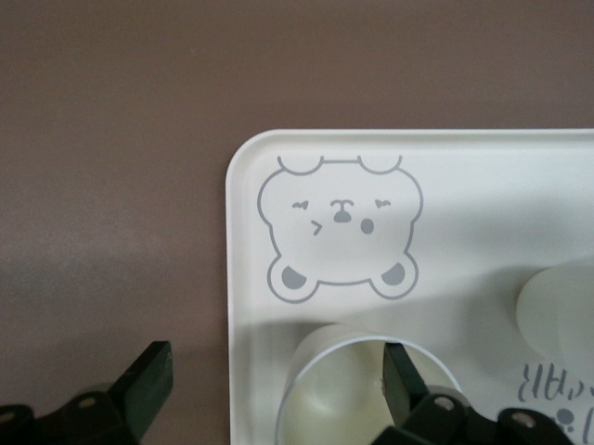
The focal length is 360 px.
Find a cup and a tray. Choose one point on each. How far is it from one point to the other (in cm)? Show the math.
Cup: at (332, 403), depth ~ 21.4 cm
Tray: at (406, 234), depth ~ 22.4 cm
Offset in the image plane ~ 11.2 cm
Depth offset = 22.4 - 21.4 = 1.0 cm
Distance = sqrt(offset in the image plane**2 + depth offset**2) = sqrt(11.2**2 + 1.0**2) = 11.2 cm
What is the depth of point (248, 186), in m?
0.218
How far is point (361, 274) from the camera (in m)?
0.222
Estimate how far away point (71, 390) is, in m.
0.211
